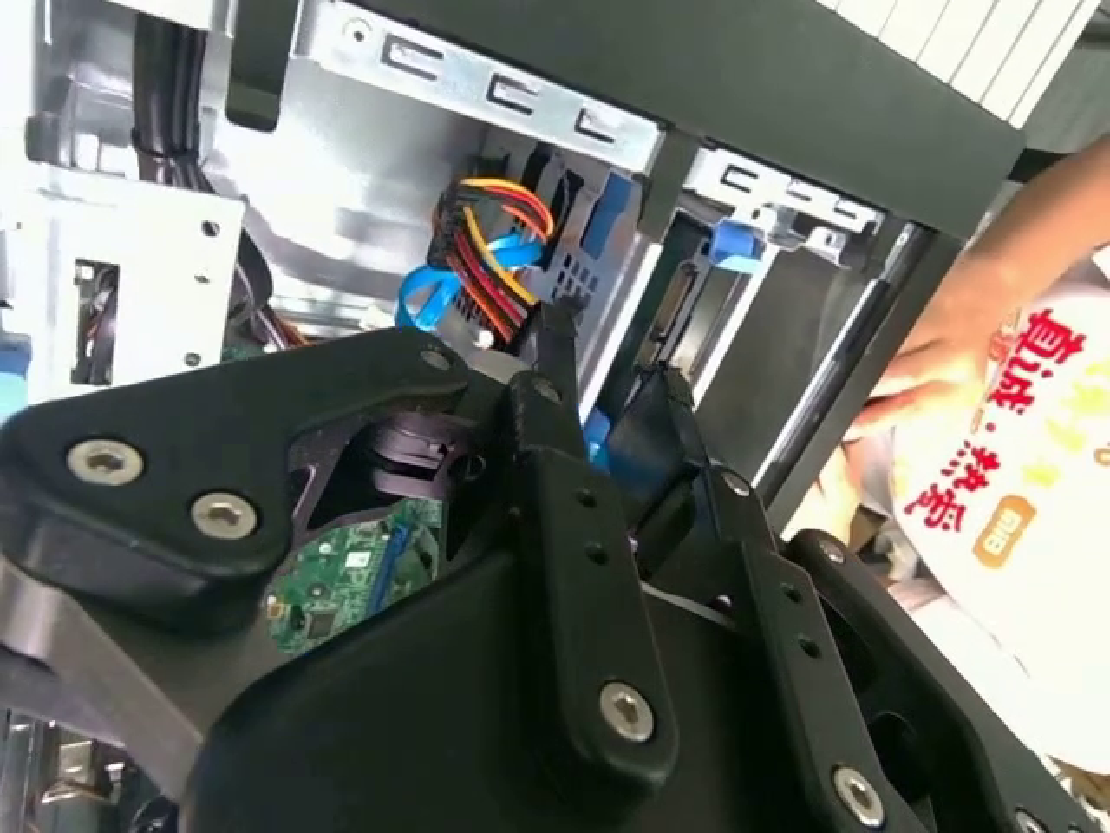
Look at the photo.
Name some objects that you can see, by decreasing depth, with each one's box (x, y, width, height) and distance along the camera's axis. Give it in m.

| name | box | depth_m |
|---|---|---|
| green circuit board | [265, 500, 177, 154] | 0.410 |
| black cable bundle | [132, 14, 158, 335] | 0.134 |

